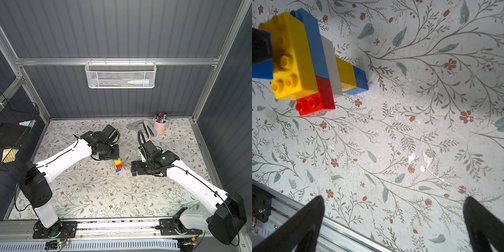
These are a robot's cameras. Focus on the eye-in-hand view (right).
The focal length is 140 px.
How should the TCP move vertically in its camera image, up or down, to point straight at the blue building block at [312, 58]? Answer: Up, toward the blue building block at [312, 58].
Which way is the blue building block at [312, 58] from the gripper, left or right? Answer: It's left for the blue building block at [312, 58].
How far in front of the tool tip does the blue building block at [312, 58] sit along the gripper's axis, ignoring sideways offset (centimetres)? A rough figure will do. Answer: 9 cm along the approach axis.
